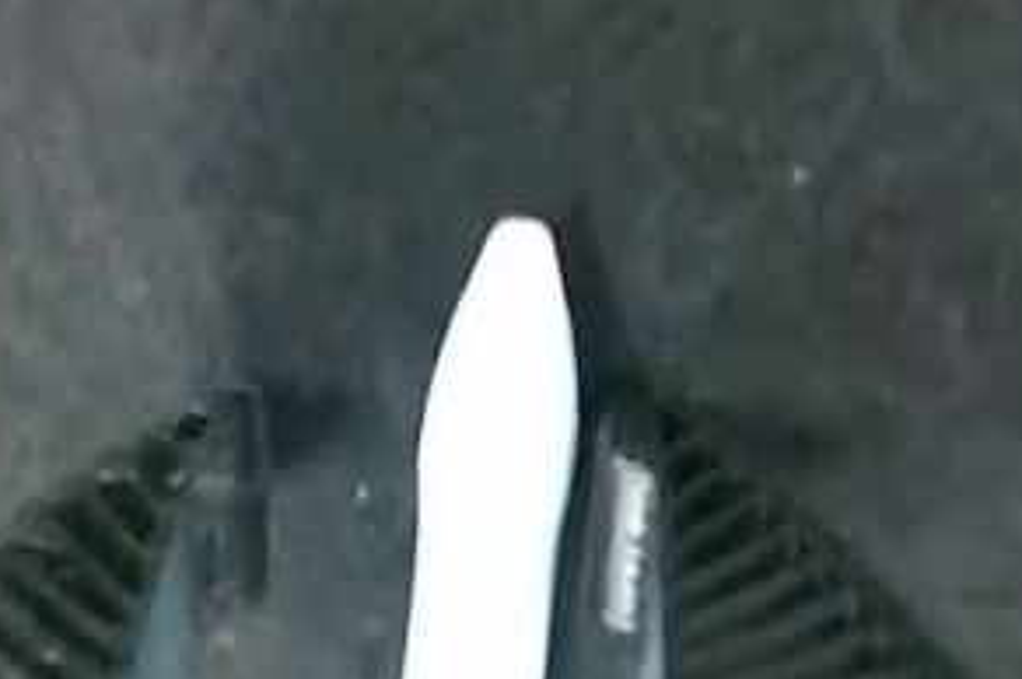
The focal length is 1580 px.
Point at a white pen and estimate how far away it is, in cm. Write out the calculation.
Position in the image: (488, 561)
Edges: (407, 647), (543, 659)
Size in the image = √((543 − 407)² + (659 − 647)²) = 137 px
True size ≈ 1.1 cm
Depth = focal length × true size / size in the image = 1580 × 1.1 / 137 = 12.7 cm
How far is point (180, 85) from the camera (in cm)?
10.9
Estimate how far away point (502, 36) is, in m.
0.11
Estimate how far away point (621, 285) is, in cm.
11.4
